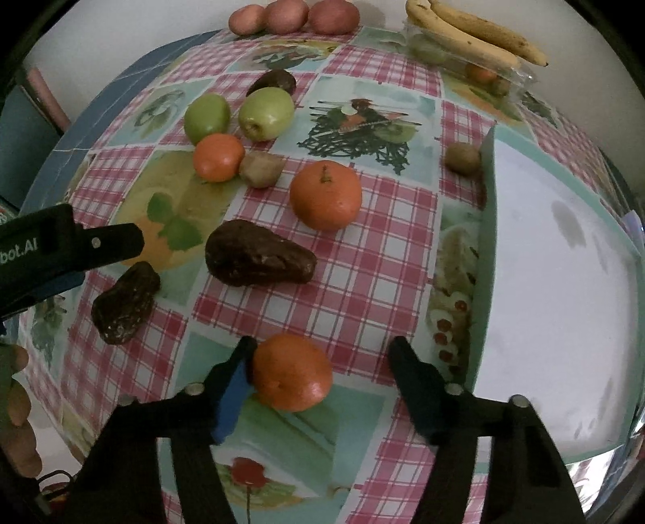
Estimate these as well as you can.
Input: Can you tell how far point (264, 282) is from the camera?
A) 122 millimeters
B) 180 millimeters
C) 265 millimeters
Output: A)
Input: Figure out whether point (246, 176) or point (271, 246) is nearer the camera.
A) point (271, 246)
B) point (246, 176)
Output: A)
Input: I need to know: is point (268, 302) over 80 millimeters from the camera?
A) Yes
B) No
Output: A)
